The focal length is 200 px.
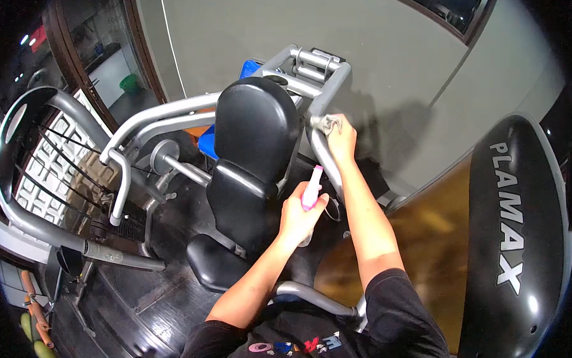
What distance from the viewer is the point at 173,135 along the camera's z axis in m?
1.87

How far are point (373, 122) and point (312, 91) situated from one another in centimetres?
61.2

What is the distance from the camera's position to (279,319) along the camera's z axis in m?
0.34

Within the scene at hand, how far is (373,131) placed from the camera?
1077mm

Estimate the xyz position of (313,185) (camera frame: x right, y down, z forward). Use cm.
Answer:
(5.1, 1.3, 35.9)

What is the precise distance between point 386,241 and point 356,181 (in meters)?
0.14

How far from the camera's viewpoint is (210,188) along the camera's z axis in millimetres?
734

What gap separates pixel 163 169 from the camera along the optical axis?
47.68 inches

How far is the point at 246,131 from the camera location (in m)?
0.51

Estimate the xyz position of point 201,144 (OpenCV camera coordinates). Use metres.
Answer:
(-0.575, -0.238, 1.238)

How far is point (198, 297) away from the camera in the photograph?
1118 millimetres

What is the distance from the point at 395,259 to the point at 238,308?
0.31 metres

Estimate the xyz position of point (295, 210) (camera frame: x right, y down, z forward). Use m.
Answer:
(0.017, 0.061, 0.370)

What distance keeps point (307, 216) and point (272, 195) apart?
275mm

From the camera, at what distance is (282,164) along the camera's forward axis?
1.775 feet

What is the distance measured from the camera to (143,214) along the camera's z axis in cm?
118.6

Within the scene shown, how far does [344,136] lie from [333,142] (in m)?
0.03
